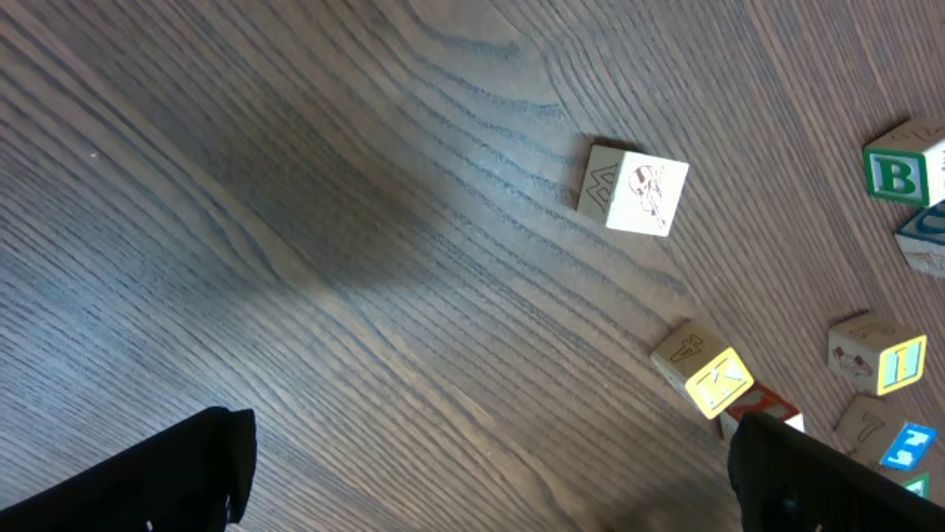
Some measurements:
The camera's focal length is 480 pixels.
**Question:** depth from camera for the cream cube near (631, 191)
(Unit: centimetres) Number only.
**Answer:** 19.0

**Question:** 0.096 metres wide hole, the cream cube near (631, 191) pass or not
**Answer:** yes

